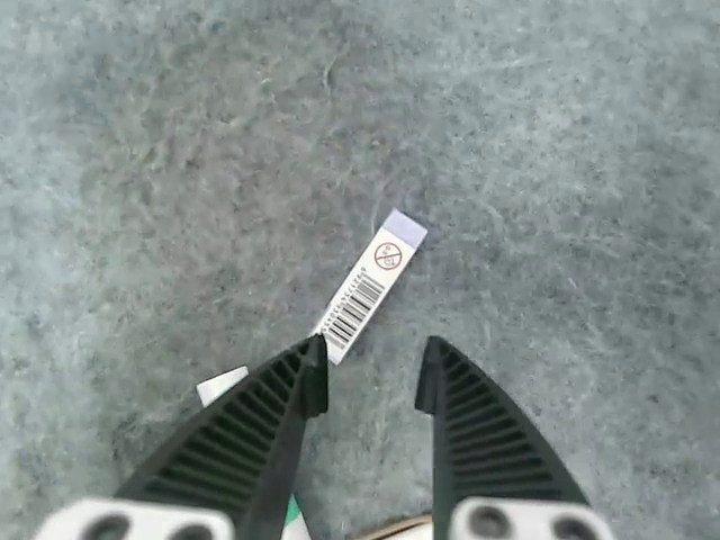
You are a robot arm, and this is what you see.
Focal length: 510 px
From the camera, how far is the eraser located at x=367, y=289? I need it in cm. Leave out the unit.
20.3
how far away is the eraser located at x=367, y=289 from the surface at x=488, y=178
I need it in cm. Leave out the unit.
6.5
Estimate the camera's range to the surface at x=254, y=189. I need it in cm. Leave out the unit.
21.4
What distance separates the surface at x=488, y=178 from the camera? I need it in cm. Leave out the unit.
20.1
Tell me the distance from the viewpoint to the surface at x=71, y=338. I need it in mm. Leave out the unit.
219
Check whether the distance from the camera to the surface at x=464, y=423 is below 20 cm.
yes
